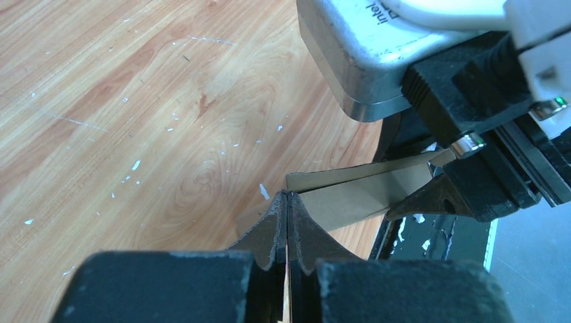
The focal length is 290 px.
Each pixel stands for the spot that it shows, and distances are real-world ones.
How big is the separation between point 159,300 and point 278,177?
229 millimetres

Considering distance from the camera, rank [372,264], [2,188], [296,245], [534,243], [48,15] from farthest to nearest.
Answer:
[534,243] → [48,15] → [2,188] → [296,245] → [372,264]

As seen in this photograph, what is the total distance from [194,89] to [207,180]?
0.267 feet

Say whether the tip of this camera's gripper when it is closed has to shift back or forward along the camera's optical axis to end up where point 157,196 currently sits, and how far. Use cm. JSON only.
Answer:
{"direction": "forward", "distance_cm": 6.6}

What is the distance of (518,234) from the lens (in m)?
0.371

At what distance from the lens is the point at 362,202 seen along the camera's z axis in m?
0.178

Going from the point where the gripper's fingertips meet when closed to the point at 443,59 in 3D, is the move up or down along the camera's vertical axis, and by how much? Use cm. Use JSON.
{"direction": "up", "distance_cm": 5.5}

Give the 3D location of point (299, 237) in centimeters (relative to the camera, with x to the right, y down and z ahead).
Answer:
(0.3, 2.2, 8.9)

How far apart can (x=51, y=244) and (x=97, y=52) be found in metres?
0.147

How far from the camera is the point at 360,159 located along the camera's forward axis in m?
0.303

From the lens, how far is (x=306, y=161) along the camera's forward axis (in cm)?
27.6

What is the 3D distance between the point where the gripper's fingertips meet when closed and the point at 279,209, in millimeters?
34

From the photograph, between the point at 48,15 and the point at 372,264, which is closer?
the point at 372,264

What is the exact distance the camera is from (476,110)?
9.9 centimetres

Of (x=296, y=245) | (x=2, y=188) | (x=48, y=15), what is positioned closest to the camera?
(x=296, y=245)

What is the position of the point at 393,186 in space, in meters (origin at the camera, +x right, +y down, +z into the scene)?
(0.068, 0.015, 0.191)

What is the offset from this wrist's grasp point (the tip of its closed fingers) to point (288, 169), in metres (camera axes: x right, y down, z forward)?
(-0.001, -0.013, 0.117)

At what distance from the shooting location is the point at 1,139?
188 mm

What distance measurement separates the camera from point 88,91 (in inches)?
8.55

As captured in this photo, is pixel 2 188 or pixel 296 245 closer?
pixel 296 245

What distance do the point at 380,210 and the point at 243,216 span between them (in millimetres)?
106

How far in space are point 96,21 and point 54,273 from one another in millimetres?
193

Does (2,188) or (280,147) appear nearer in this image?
(2,188)

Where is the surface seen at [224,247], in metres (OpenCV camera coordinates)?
(-0.051, 0.064, 0.225)

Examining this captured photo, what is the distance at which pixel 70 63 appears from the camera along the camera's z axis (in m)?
0.218

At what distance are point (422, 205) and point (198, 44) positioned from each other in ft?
0.759

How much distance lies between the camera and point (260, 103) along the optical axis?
0.275 meters
